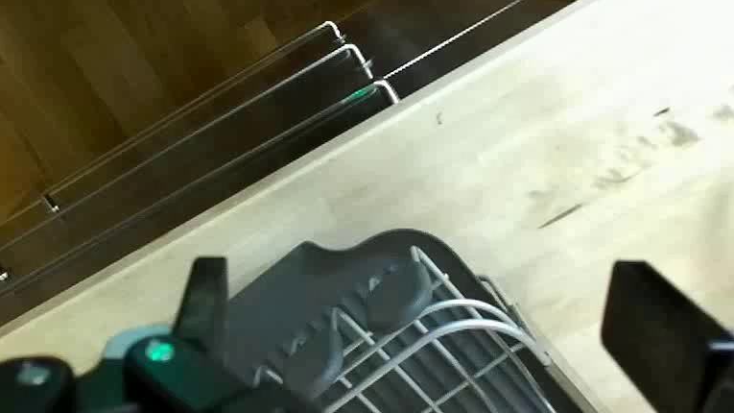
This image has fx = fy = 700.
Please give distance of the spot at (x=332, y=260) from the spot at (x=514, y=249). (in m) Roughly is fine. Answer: Estimated: 0.13 m.
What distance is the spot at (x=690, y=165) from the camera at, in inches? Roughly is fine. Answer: Estimated at 19 in.
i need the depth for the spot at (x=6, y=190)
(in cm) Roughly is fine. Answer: Estimated at 135 cm.
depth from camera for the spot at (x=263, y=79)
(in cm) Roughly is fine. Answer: Close to 95 cm.
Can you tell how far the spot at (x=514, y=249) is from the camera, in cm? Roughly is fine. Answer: The camera is 50 cm from the spot at (x=514, y=249).
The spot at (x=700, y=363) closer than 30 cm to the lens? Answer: yes
